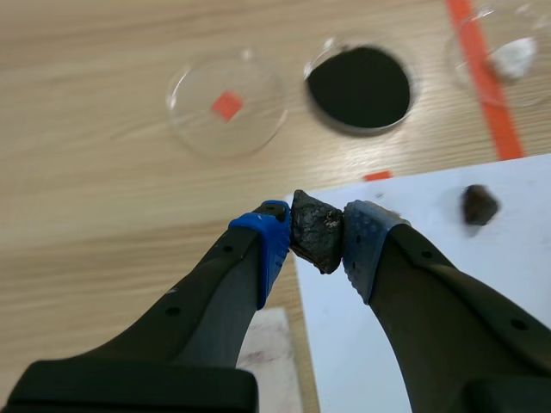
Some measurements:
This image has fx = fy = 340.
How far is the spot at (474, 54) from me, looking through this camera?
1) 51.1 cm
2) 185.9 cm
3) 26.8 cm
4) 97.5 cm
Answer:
3
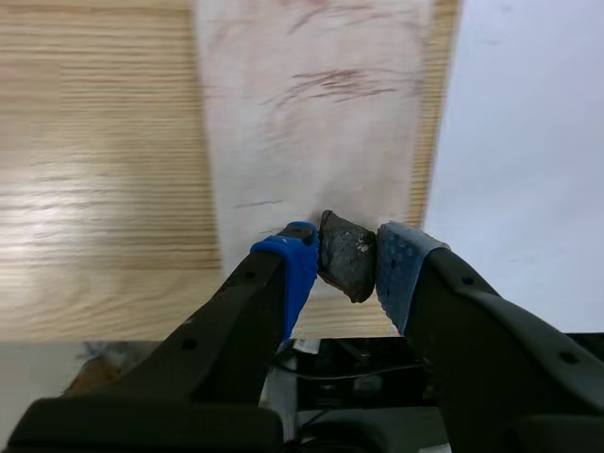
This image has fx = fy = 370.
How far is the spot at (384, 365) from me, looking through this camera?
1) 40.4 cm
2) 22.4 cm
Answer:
1
